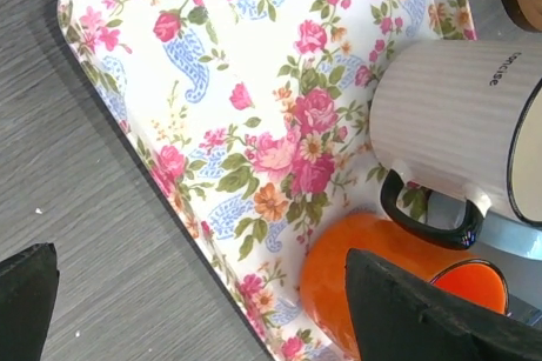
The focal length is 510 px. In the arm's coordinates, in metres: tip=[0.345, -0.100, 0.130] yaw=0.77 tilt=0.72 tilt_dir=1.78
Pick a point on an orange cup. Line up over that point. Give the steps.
Orange cup: at (455, 271)
Spot straight below the gripper: (102, 172)
Gap right in the picture ~ 0.151 m
Gap up in the picture ~ -0.046 m
Picture right, in the arm's axes = (cos(yaw), sin(yaw)) = (cos(0.77), sin(0.77)) = (0.718, 0.696)
Picture up, in the arm's axes = (-sin(yaw), cos(yaw)) = (-0.696, 0.718)
Move = gap right * picture right + gap up * picture up = 0.151 * (0.718, 0.696) + (-0.046) * (-0.696, 0.718) = (0.140, 0.072) m
New position = tip + move = (0.345, -0.100) + (0.140, 0.072) = (0.485, -0.028) m
Length of the move = sqrt(0.140**2 + 0.072**2) = 0.157 m
Lined up before moving (within 0.02 m)? 0.157 >= 0.02, so no
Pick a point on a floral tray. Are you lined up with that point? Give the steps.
Floral tray: at (240, 14)
Spot straight below the gripper: (102, 172)
Gap right in the picture ~ 0.070 m
Gap up in the picture ~ 0.075 m
Picture right, in the arm's axes = (cos(yaw), sin(yaw)) = (cos(0.77), sin(0.77)) = (0.718, 0.696)
Picture up, in the arm's axes = (-sin(yaw), cos(yaw)) = (-0.696, 0.718)
Move = gap right * picture right + gap up * picture up = 0.070 * (0.718, 0.696) + 0.075 * (-0.696, 0.718) = (-0.002, 0.103) m
New position = tip + move = (0.345, -0.100) + (-0.002, 0.103) = (0.343, 0.003) m
Length of the move = sqrt((-0.002)**2 + 0.103**2) = 0.103 m
Lined up (within 0.02 m)? 0.103 >= 0.02, so no
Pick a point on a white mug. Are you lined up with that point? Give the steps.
White mug: at (496, 114)
Spot straight below the gripper: (102, 172)
Gap right in the picture ~ 0.158 m
Gap up in the picture ~ 0.031 m
Picture right, in the arm's axes = (cos(yaw), sin(yaw)) = (cos(0.77), sin(0.77)) = (0.718, 0.696)
Picture up, in the arm's axes = (-sin(yaw), cos(yaw)) = (-0.696, 0.718)
Move = gap right * picture right + gap up * picture up = 0.158 * (0.718, 0.696) + 0.031 * (-0.696, 0.718) = (0.092, 0.132) m
New position = tip + move = (0.345, -0.100) + (0.092, 0.132) = (0.437, 0.032) m
Length of the move = sqrt(0.092**2 + 0.132**2) = 0.161 m
Lined up (within 0.02 m)? 0.161 >= 0.02, so no
